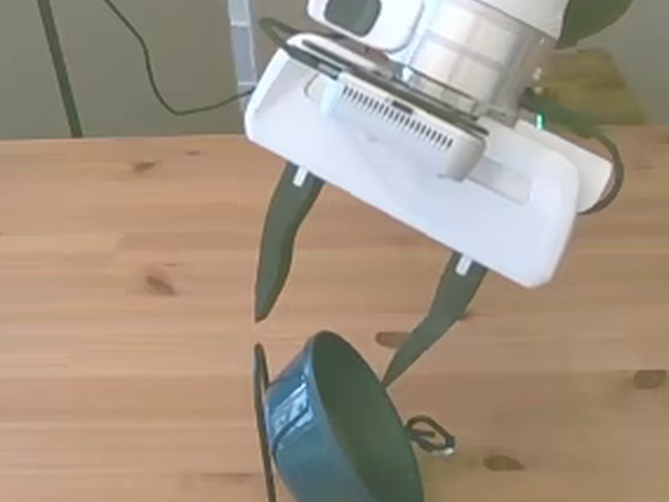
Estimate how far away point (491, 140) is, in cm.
49.9
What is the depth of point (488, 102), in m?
0.486
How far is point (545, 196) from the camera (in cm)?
49.2
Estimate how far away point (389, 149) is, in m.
0.517
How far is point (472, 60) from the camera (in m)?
0.477
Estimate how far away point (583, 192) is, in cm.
48.8
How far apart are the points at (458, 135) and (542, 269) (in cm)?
8.5
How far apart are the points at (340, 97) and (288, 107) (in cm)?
3.1
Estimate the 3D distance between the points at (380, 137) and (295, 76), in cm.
6.2
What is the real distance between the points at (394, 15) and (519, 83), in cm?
7.5
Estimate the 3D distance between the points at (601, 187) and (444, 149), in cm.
8.7
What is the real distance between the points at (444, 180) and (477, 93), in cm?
5.4
